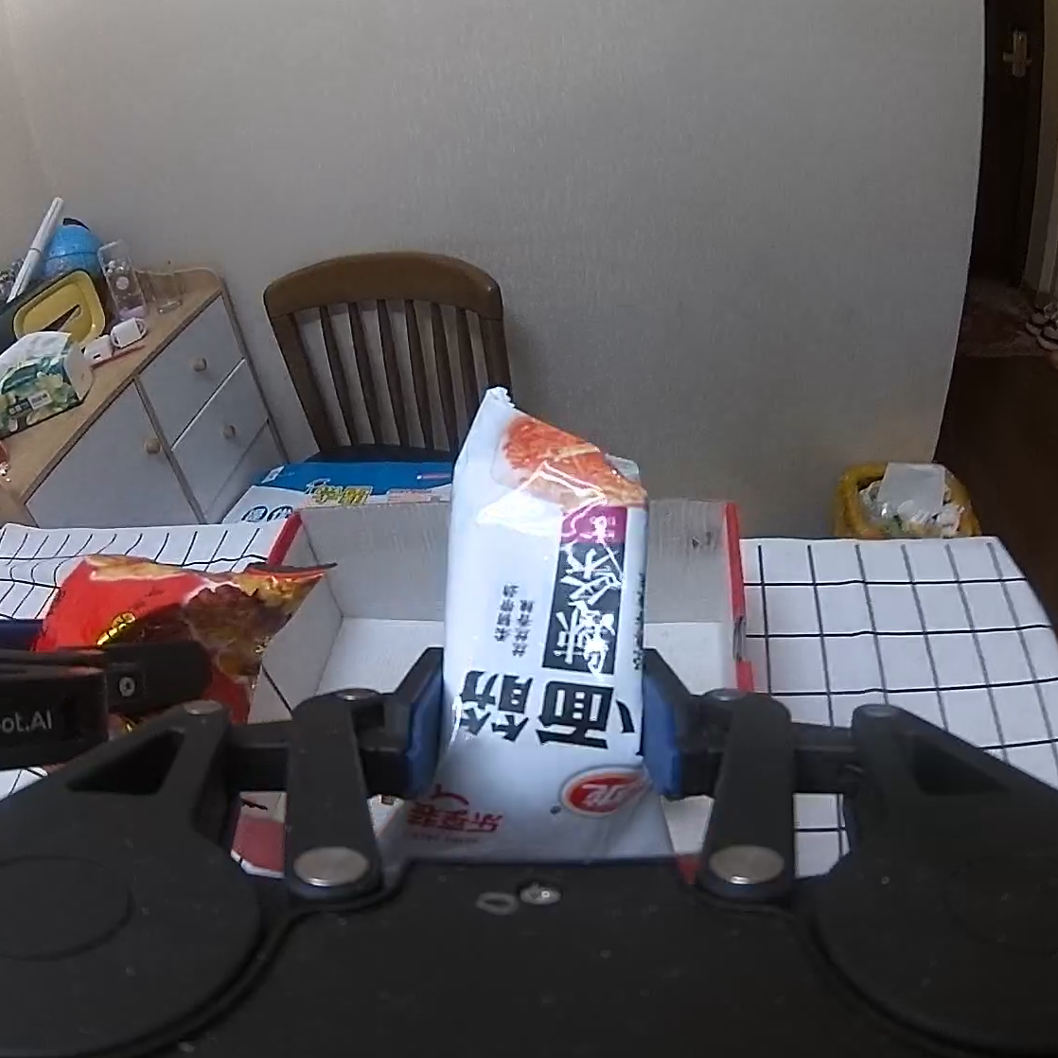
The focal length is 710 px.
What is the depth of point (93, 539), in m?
0.612
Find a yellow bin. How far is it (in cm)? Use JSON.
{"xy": [908, 499], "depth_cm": 112.1}
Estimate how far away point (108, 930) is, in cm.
4.1
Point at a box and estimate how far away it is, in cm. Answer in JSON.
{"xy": [388, 546], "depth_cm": 44.6}
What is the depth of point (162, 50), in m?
0.838
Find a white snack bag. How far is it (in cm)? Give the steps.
Pixel: (549, 593)
Opposite edges: (445, 626), (643, 622)
Size in pixels = √((643 - 445)² + (626 - 622)²) = 198 px
Real size ≈ 3.6 cm
Depth = focal length × real size / size in pixels = 710 × 3.6 / 198 = 12.9 cm
